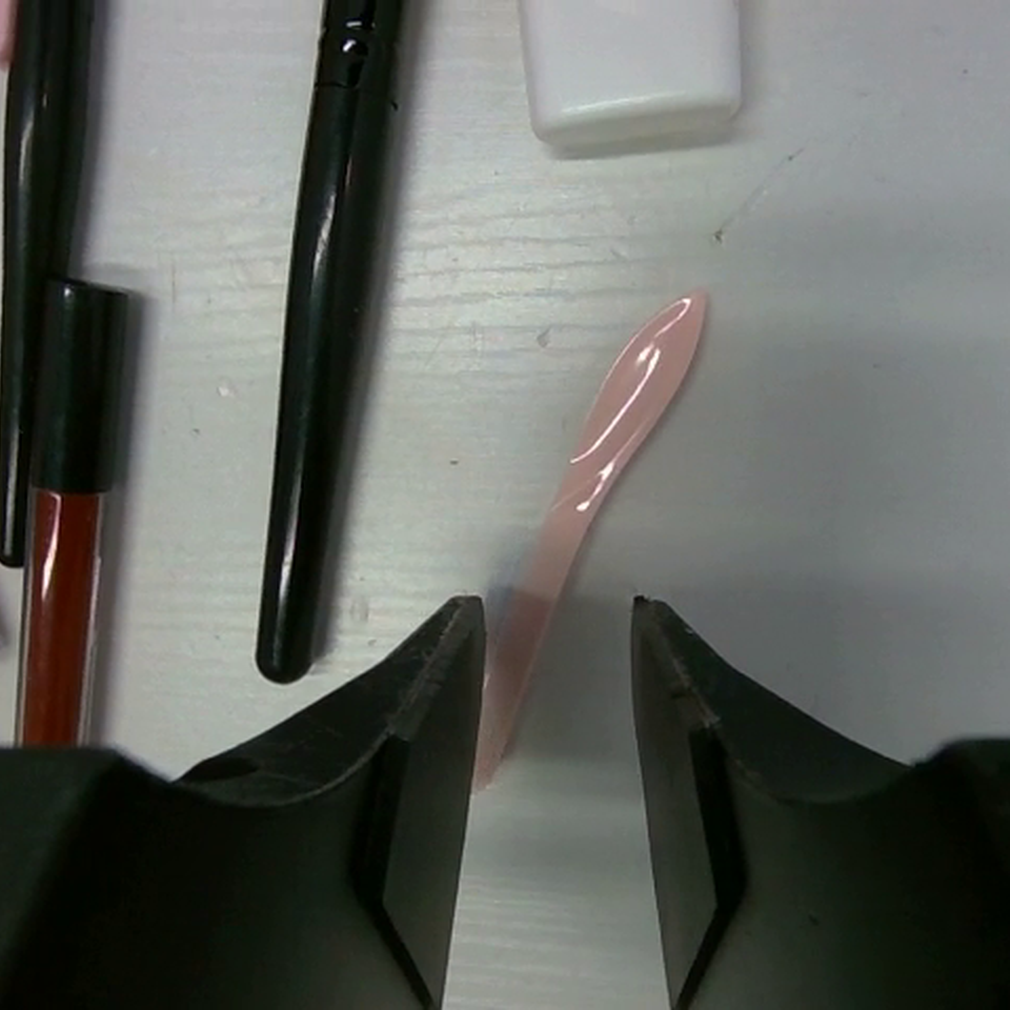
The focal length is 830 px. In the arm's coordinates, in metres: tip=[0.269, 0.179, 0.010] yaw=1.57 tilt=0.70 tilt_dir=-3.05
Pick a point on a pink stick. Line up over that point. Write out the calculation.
Pink stick: pixel (607, 432)
Where the gripper would land: (558, 608)
Gap right in the picture ~ 0.009 m
Gap up in the picture ~ 0.032 m
Picture right, in the arm's axes = (cos(yaw), sin(yaw)) = (cos(1.57), sin(1.57)) = (0.001, 1.000)
Picture up, in the arm's axes = (-sin(yaw), cos(yaw)) = (-1.000, 0.001)
Move = gap right * picture right + gap up * picture up = 0.009 * (0.001, 1.000) + 0.032 * (-1.000, 0.001) = (-0.032, 0.009) m
New position = tip + move = (0.269, 0.179) + (-0.032, 0.009) = (0.237, 0.188) m
Length of the move = sqrt((-0.032)**2 + 0.009**2) = 0.033 m
Lined up before the move (within 0.02 m)? 0.033 >= 0.02, so no
